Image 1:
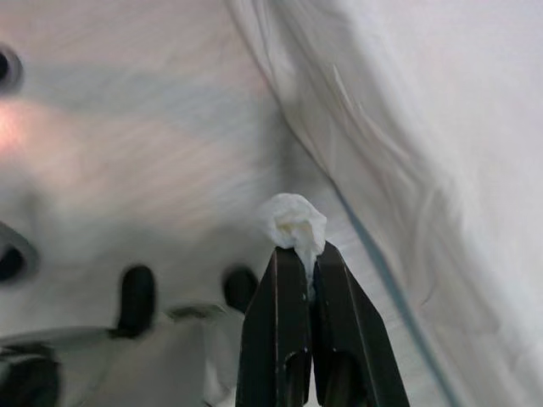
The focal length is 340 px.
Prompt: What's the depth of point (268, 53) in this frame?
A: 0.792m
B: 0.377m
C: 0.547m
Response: C

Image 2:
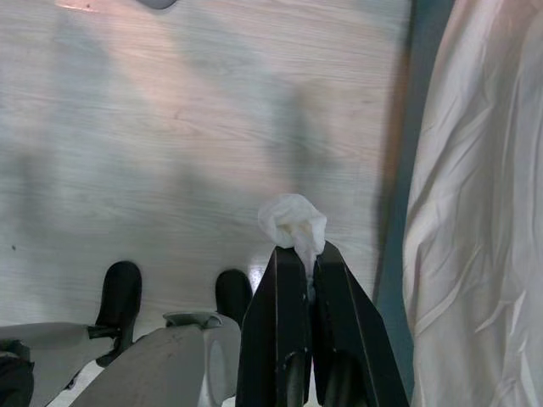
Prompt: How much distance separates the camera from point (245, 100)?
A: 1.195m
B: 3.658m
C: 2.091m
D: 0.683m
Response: D

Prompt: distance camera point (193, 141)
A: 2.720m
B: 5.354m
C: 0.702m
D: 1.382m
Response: C

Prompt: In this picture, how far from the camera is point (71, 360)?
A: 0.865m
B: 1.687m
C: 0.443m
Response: C

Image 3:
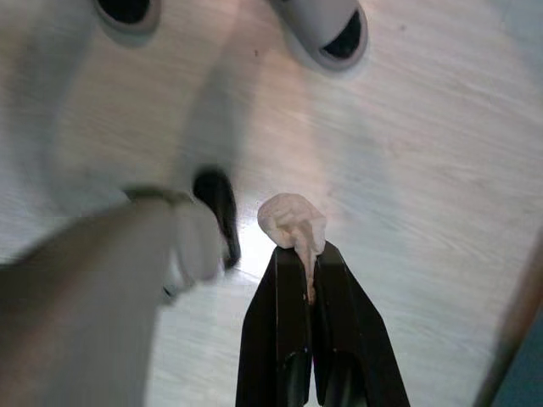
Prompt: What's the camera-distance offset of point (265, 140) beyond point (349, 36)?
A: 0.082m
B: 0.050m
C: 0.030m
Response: A

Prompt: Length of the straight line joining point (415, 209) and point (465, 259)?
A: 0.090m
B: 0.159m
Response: B

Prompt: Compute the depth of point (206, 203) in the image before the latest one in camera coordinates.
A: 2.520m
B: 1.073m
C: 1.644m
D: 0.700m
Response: D

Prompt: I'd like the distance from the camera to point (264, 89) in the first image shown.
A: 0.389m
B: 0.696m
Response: B

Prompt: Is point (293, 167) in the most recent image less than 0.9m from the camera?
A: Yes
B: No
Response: A

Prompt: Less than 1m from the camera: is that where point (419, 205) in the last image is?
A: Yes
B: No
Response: A

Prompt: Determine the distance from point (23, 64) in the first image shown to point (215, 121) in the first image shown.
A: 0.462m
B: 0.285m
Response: A

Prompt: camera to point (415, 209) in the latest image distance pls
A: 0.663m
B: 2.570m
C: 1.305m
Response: A

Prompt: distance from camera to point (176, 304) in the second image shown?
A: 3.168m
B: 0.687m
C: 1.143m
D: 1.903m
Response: B

